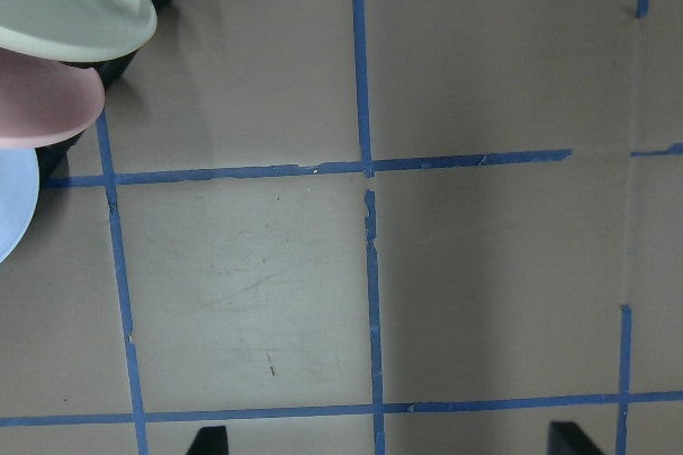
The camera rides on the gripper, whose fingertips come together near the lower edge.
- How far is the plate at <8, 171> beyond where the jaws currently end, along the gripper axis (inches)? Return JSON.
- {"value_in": 12.3}
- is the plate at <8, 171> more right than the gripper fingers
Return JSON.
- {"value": false}
